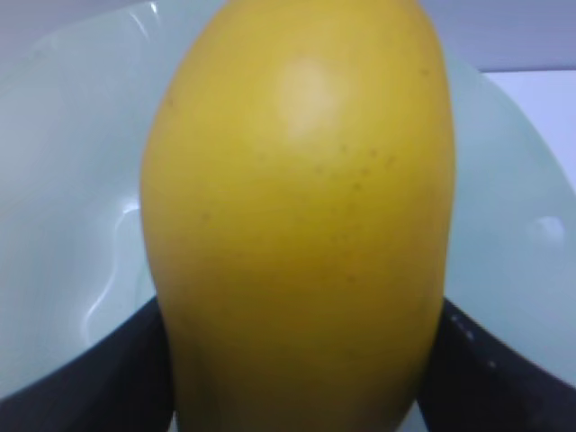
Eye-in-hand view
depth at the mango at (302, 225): 6.7 cm
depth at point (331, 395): 8.1 cm
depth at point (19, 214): 15.1 cm
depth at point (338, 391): 8.1 cm
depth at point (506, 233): 14.6 cm
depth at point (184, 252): 7.5 cm
